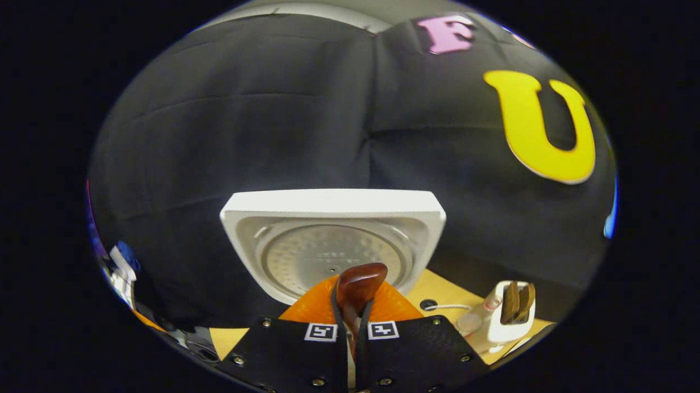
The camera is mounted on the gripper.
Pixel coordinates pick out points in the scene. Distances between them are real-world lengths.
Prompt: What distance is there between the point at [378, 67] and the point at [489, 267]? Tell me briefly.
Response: It's about 35 inches.

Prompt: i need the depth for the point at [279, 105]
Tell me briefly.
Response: It's about 22 inches away.

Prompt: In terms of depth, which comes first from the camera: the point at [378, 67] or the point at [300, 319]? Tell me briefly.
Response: The point at [300, 319] sits closer.

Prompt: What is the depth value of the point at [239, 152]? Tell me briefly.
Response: Roughly 21 inches from the viewpoint.

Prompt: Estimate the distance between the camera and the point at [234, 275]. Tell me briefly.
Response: Approximately 19 inches.

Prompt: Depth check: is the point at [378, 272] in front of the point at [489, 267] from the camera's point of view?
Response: yes

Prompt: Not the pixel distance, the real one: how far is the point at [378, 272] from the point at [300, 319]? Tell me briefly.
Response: That's roughly 2 inches.

